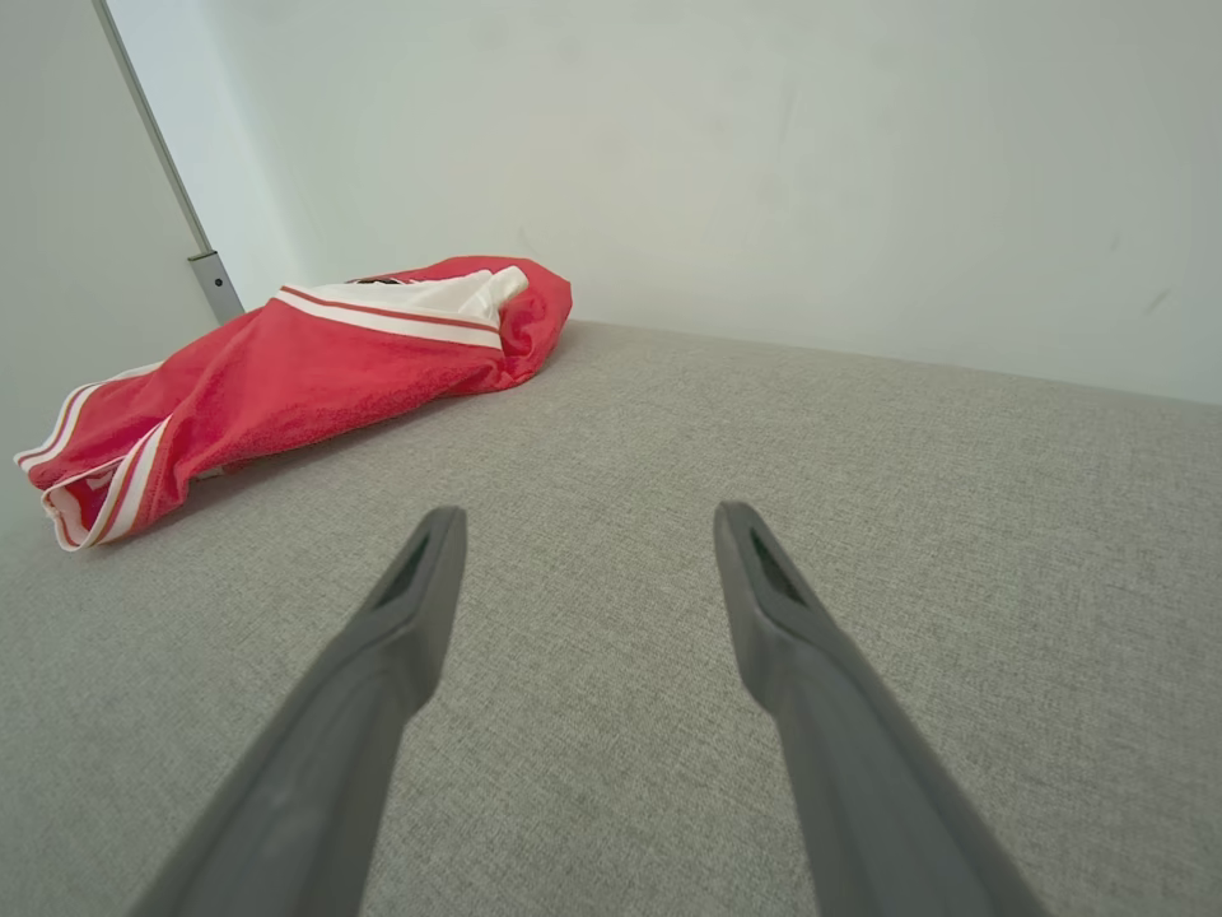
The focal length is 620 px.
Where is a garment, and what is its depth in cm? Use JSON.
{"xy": [306, 369], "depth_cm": 35.6}
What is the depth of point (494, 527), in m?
0.27
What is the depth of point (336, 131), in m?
0.81
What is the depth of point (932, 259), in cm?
47.9
